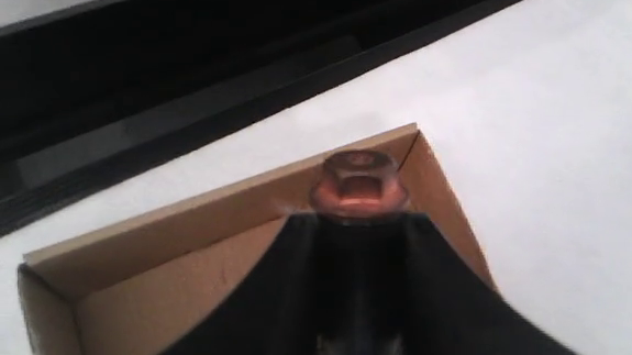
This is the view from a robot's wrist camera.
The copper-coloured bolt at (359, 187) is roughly 1.7 cm across.
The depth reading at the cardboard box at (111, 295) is 21.8 cm.
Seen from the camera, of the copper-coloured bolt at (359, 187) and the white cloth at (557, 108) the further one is the white cloth.
